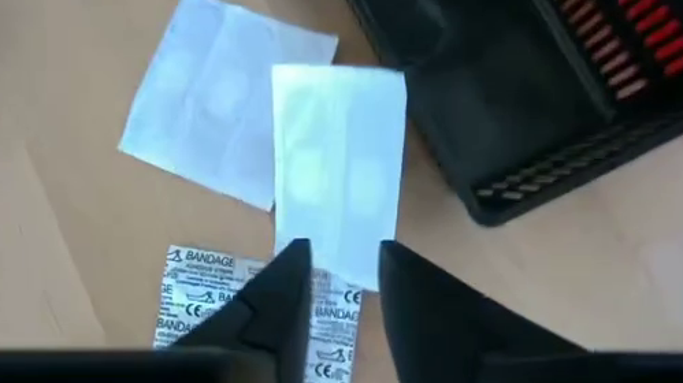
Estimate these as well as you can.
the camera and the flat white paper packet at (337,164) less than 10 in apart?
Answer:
Yes.
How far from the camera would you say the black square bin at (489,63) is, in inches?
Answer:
Approx. 8.6 in.
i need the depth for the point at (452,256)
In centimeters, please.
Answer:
Approx. 20.8 cm.
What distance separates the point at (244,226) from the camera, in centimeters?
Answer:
Approx. 20.6 cm.
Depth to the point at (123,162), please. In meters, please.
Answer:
Approx. 0.208 m.
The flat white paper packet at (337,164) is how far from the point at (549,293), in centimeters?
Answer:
Approx. 11.6 cm.
